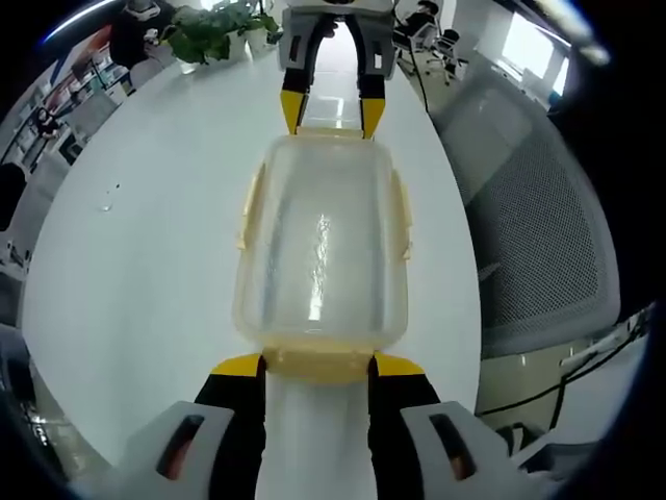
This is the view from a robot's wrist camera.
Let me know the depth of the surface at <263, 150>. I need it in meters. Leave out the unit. 0.283
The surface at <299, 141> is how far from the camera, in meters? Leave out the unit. 0.188
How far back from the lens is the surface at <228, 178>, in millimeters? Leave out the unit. 262
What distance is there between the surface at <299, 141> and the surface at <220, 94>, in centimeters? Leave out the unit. 39.9
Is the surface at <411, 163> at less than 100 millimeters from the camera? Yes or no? No.
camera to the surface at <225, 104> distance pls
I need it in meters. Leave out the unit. 0.350
